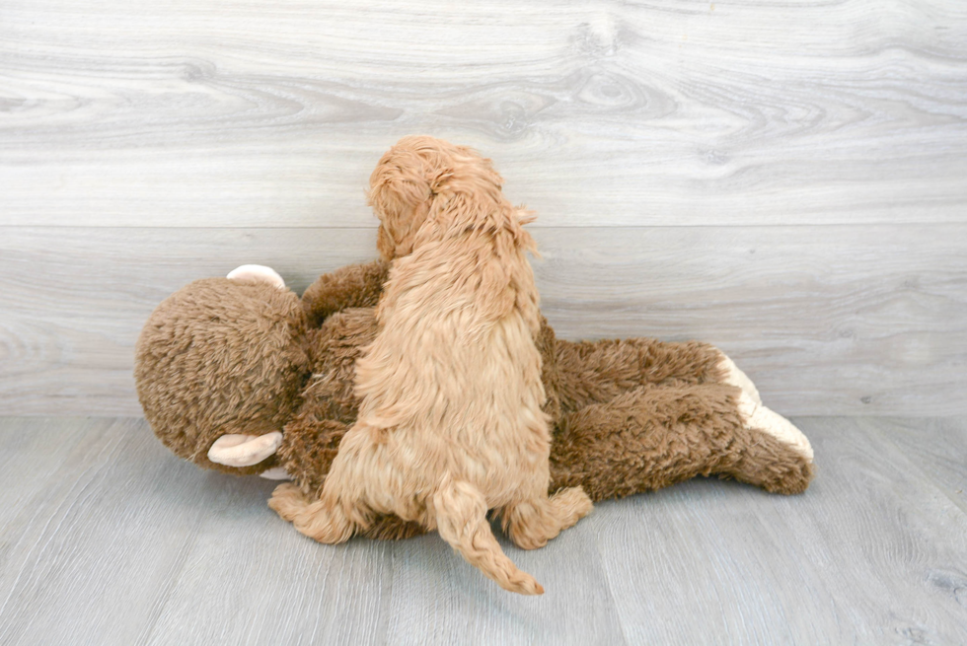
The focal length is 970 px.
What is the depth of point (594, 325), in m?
0.779
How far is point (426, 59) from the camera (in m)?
0.699
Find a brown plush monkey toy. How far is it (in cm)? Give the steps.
Location: (302, 394)
Opposite edges: (139, 360), (805, 439)
Size in the image = √((805 - 139)² + (439 - 360)²) = 671 px
Physical size ≈ 47.0 cm
Depth = focal length · physical size / size in the image = 970 · 47.0 / 671 = 67.9 cm
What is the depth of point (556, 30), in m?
0.699
